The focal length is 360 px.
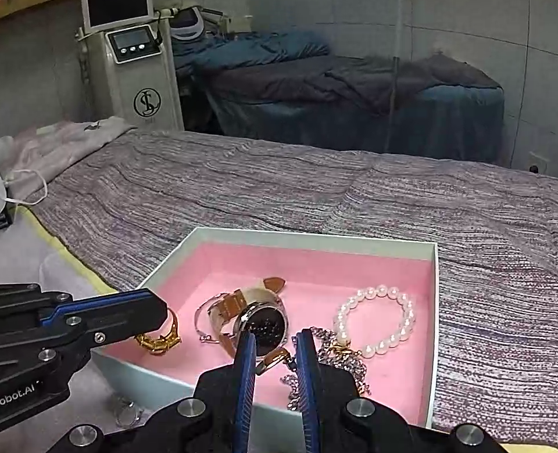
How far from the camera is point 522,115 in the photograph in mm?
1094

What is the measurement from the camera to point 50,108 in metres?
1.61

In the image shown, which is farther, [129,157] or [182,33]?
[182,33]

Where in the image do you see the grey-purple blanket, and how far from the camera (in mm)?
[540, 252], 264 mm

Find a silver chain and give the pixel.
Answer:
[347, 365]

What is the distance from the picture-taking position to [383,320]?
241mm

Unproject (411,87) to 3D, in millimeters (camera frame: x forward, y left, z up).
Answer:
(843, -345, 368)

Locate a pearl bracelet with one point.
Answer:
(375, 322)

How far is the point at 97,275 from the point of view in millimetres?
324

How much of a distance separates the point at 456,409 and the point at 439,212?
227 millimetres

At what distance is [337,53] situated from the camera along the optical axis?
1907mm

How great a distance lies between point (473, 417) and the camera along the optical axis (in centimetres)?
15.9

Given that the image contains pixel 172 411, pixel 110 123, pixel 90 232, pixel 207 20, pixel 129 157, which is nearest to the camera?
pixel 172 411

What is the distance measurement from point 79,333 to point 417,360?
192 millimetres

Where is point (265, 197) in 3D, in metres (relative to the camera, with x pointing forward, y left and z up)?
(0.437, 0.016, 0.036)

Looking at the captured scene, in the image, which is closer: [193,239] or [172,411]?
[172,411]

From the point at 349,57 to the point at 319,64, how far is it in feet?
1.94

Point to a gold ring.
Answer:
(160,340)

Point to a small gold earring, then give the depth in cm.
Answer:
(273, 360), 22.3 cm

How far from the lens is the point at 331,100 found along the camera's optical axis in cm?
98.7

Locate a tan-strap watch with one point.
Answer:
(261, 322)

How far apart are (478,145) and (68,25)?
2015mm

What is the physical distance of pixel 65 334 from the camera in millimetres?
115
